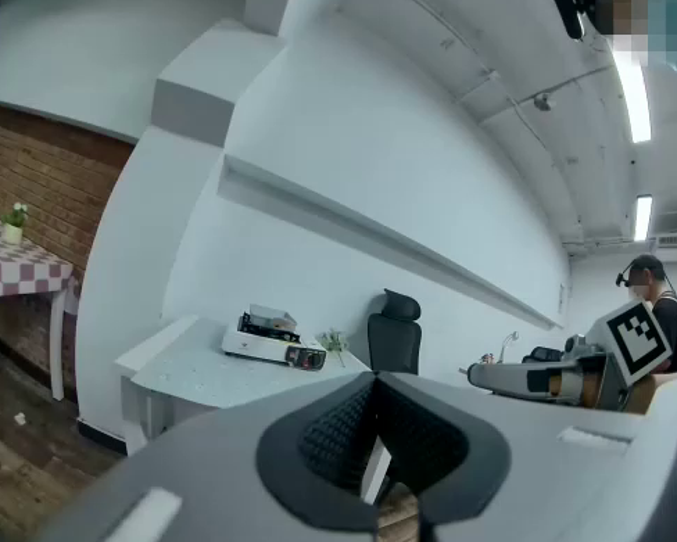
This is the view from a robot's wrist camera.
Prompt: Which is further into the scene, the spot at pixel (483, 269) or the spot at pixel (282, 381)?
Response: the spot at pixel (483, 269)

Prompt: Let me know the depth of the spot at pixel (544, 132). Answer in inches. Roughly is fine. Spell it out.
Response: fifty inches

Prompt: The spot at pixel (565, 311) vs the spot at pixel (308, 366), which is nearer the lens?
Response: the spot at pixel (308, 366)

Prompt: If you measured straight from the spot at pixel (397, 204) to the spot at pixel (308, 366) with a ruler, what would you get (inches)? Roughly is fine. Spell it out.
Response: thirty-eight inches

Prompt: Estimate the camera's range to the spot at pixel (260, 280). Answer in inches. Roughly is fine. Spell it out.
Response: forty-one inches

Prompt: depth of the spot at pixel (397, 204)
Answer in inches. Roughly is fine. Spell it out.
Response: forty-five inches

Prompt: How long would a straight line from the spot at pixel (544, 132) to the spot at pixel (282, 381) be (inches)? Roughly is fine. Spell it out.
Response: one hundred fourteen inches

